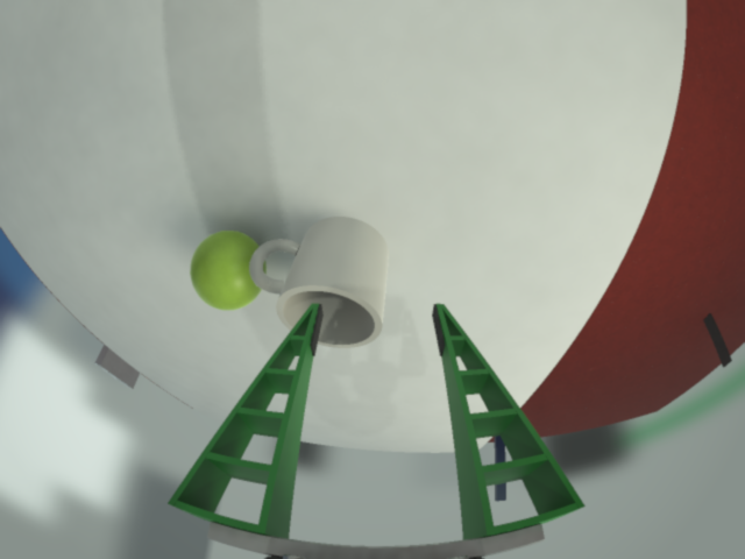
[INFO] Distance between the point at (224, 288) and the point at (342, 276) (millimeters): 94 mm
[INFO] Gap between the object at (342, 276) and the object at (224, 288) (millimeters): 6 mm
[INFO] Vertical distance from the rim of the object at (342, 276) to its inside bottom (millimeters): 65 mm
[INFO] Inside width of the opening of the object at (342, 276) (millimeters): 64 mm
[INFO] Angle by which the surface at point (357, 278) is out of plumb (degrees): 0 degrees
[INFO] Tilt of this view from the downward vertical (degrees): 48 degrees
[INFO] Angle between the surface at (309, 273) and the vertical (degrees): 0 degrees
